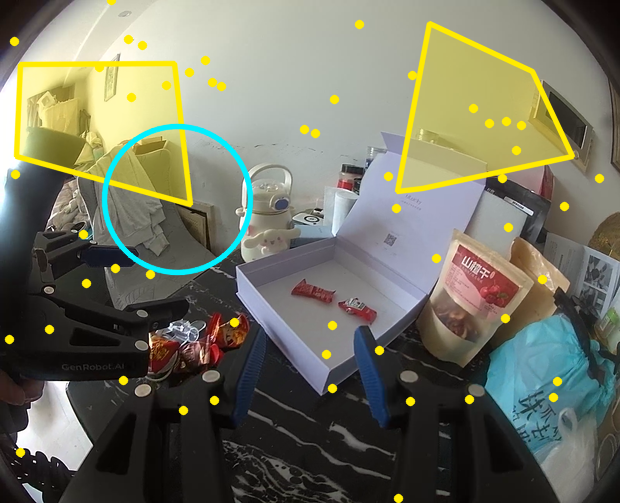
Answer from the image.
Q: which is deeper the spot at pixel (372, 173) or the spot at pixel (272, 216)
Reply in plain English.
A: The spot at pixel (372, 173) is the more distant one.
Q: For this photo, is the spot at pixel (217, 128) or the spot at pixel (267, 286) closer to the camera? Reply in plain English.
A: The spot at pixel (267, 286) is in front.
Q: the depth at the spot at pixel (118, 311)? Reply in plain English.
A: It's 9.9 cm away.
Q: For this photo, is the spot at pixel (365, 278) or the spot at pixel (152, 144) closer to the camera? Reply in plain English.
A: It looks like the spot at pixel (365, 278) is nearer.
